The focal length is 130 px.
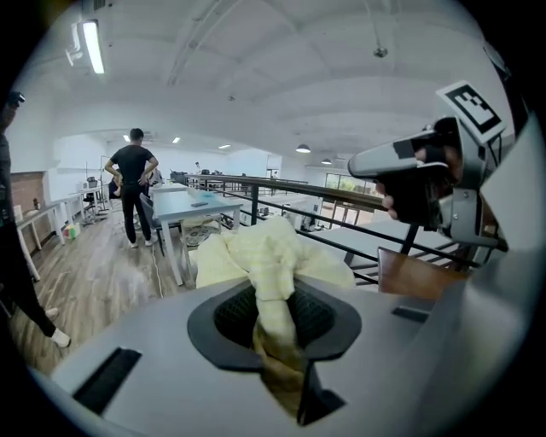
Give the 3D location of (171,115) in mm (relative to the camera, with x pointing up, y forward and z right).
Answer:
(2358, 2126, -2375)

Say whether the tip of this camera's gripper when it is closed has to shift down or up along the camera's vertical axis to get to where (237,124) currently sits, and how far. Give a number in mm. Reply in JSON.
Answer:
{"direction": "up", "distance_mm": 2870}

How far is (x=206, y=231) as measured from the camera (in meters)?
1.244

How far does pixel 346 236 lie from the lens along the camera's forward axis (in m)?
2.067

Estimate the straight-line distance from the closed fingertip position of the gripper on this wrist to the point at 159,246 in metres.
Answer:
2.177

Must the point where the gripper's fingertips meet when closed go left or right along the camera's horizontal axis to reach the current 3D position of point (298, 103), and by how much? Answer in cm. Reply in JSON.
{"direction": "right", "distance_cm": 80.2}

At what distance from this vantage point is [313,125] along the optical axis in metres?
4.287

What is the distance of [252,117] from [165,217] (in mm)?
4371

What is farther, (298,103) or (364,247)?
(298,103)

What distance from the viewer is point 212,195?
1.592m

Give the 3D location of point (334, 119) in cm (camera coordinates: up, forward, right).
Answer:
(331.1, 358.0, 217.3)

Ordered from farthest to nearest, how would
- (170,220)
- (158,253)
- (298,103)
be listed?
(298,103)
(158,253)
(170,220)

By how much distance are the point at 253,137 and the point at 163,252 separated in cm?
423.7

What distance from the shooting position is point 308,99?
2.915 metres

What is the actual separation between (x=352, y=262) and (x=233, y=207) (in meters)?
2.188

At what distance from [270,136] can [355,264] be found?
4.902 m

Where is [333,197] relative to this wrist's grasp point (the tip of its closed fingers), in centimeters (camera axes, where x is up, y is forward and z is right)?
(17.2, 72.5, 41.4)

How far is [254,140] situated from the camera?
412.8 centimetres

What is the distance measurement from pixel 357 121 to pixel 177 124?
212.22 inches

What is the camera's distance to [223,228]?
201.1cm

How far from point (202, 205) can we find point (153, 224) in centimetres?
80.9

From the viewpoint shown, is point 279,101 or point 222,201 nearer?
point 222,201

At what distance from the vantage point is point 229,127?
333.3cm

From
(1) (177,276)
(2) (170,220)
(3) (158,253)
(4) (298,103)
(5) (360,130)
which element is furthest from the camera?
(5) (360,130)

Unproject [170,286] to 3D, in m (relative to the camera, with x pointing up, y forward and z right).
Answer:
(-0.689, 0.948, -0.975)

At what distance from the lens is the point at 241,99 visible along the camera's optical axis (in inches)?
122.84
